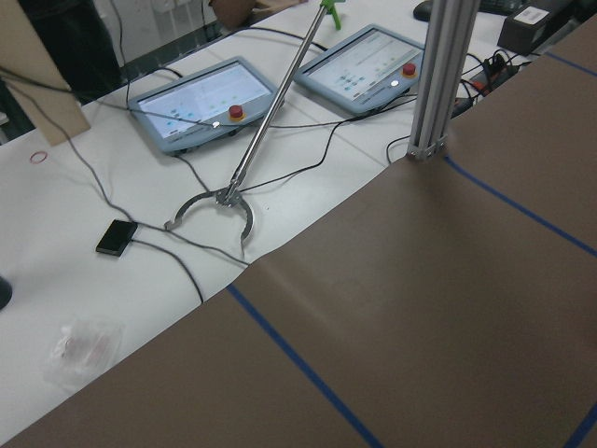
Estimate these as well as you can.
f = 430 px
| lens-to-spot at pixel (36, 296) distance (millimetres) | 666 |
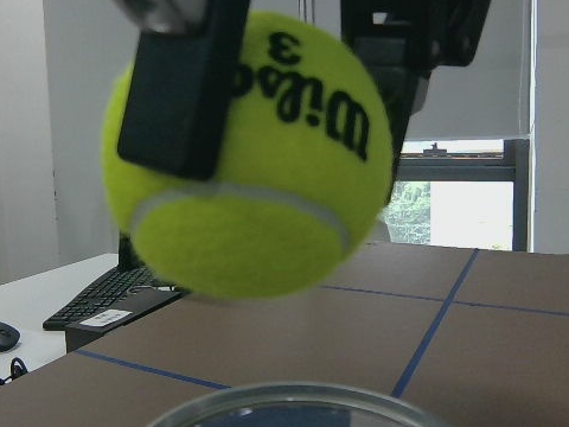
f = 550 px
| lens-to-spot at pixel (69, 43) distance (millimetres) | 2225 |
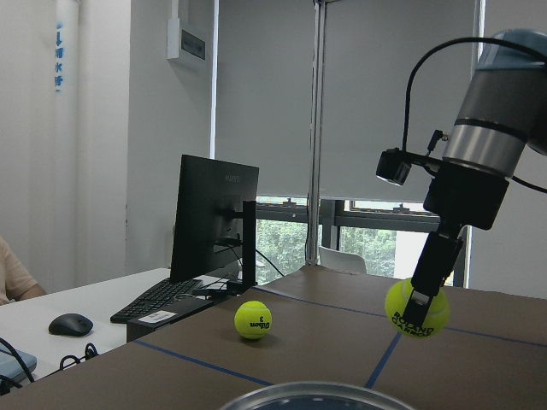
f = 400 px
| lens-to-spot at pixel (91, 135) distance (millimetres) | 2309 |
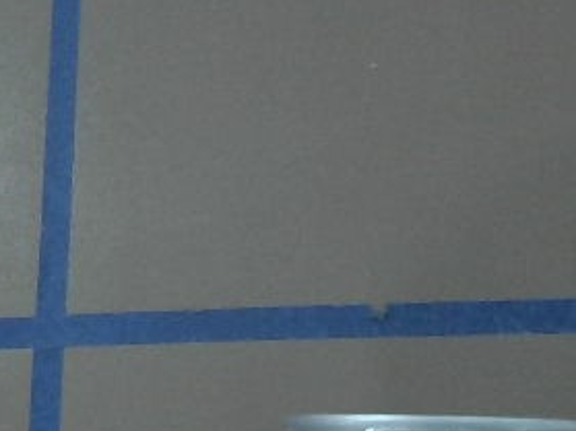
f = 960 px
| lens-to-spot at pixel (118, 64) distance (millimetres) | 319 |
